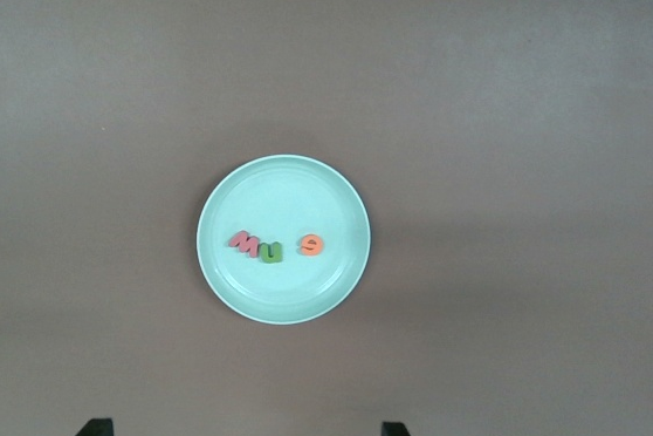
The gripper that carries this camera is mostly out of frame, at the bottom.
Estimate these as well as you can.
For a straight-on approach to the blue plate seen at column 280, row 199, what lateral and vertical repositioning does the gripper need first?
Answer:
1.3 cm right, 9.4 cm up
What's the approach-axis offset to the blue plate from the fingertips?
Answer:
37.1 cm
